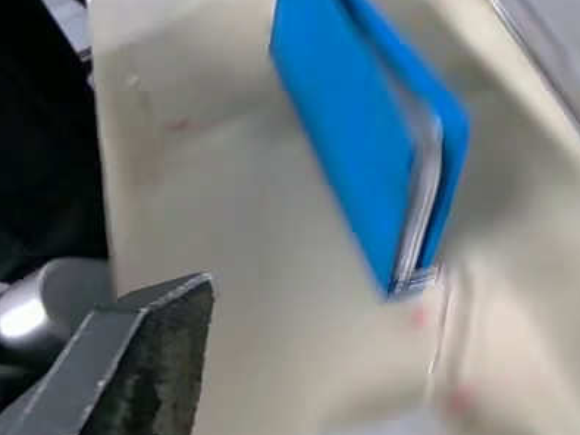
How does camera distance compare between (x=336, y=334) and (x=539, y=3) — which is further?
(x=539, y=3)

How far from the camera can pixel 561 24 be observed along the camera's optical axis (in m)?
0.278

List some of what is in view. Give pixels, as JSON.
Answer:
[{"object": "pack", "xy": [367, 124]}]

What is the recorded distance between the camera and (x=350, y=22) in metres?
0.223

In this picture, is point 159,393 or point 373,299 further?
point 373,299

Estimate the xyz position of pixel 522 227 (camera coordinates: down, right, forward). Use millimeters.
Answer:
(4, 93, 225)

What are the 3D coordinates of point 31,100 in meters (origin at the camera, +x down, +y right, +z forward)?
(-0.161, -0.357, 0.851)

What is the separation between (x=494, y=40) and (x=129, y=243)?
0.685 feet

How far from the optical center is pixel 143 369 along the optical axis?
71 millimetres

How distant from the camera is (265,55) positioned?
1.128 ft

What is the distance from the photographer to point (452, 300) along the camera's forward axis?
218mm

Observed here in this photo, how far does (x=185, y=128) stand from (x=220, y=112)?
0.022m

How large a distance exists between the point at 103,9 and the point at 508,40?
28.8 cm

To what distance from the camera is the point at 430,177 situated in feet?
0.602

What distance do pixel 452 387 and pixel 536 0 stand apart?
0.675ft

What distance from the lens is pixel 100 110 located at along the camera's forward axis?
1.202 ft

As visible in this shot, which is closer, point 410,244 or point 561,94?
point 410,244

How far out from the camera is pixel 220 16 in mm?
382
